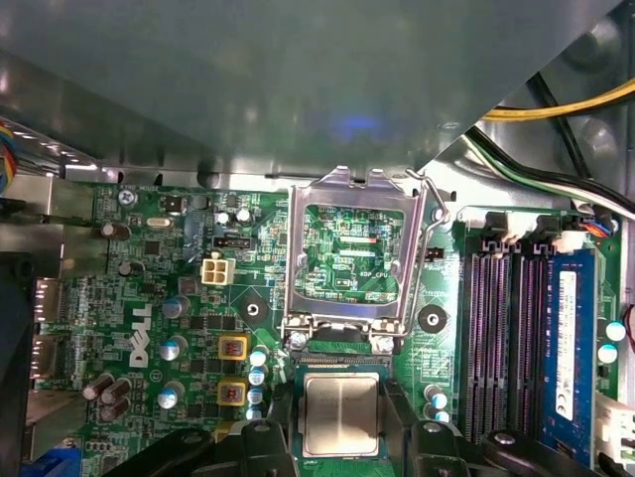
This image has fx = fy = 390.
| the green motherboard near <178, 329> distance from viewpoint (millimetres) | 164 |
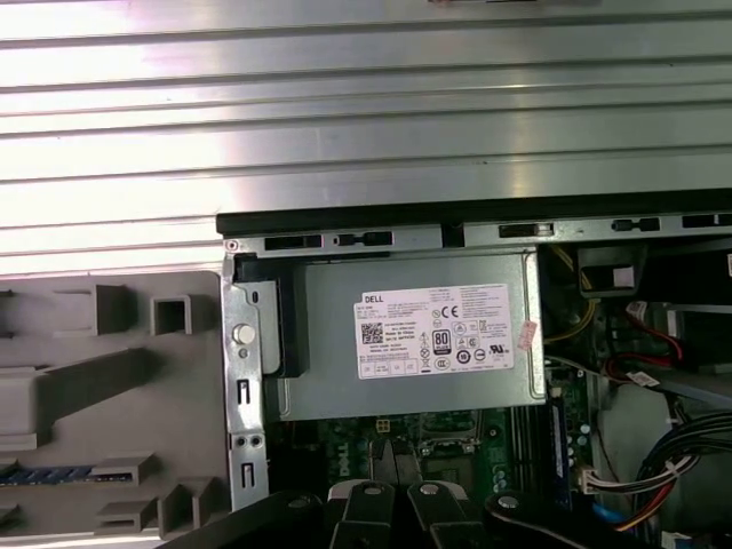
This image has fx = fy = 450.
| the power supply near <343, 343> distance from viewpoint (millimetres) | 223 |
